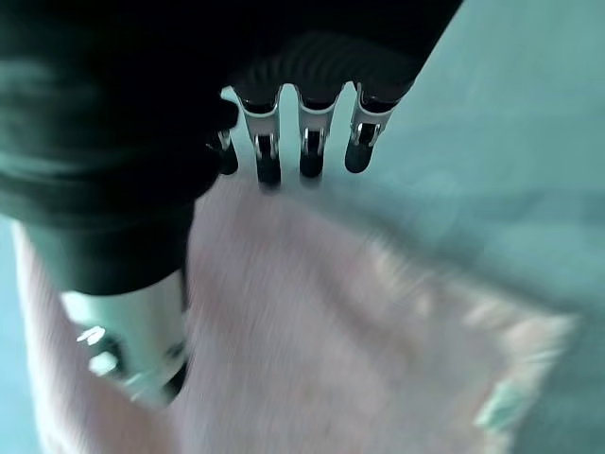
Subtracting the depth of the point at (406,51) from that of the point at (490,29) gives five inches.
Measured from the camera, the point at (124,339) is three inches away.
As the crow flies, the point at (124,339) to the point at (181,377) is one inch.
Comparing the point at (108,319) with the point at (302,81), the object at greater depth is the point at (302,81).
